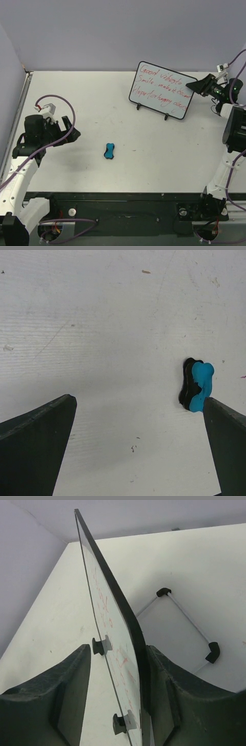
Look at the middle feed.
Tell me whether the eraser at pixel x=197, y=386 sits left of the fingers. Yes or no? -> no
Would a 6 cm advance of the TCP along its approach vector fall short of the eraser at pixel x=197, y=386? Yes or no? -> yes
